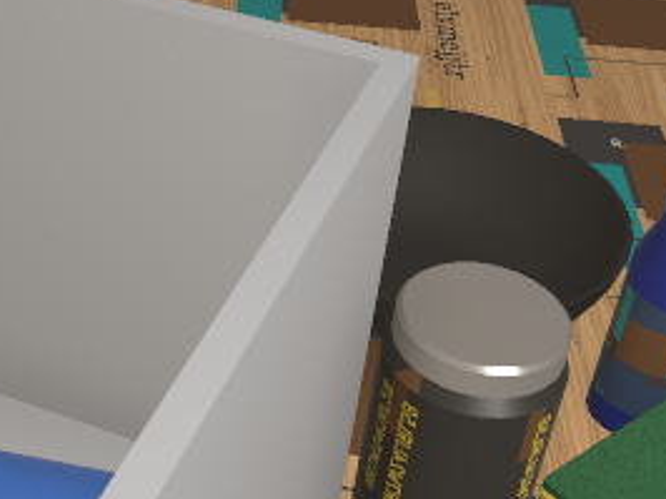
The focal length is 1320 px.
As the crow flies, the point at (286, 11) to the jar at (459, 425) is 53.0 centimeters.
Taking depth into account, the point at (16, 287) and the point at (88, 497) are 13.0 centimeters apart.
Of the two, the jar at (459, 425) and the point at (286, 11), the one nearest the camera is the jar at (459, 425).
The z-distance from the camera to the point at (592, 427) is 64.6 centimeters.
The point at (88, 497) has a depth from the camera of 47.0 centimeters.
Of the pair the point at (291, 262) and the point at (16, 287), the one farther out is the point at (16, 287).
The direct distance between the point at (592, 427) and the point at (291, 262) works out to 32.8 centimeters.
